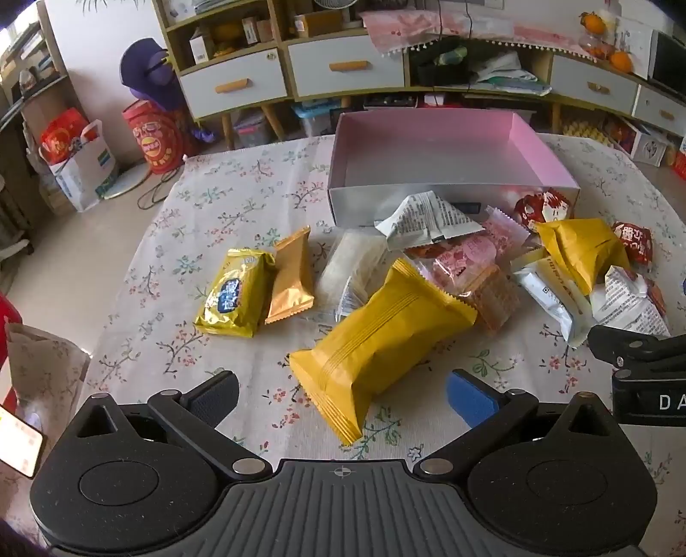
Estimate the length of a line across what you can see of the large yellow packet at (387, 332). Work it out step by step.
Actual span ≈ 11.2 cm
Endpoints: (315, 405), (434, 286)
Span in the image = √((434 − 315)² + (405 − 286)²) = 168 px
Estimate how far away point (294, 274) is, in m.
0.251
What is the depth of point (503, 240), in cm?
23.8
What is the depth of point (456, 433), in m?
0.182
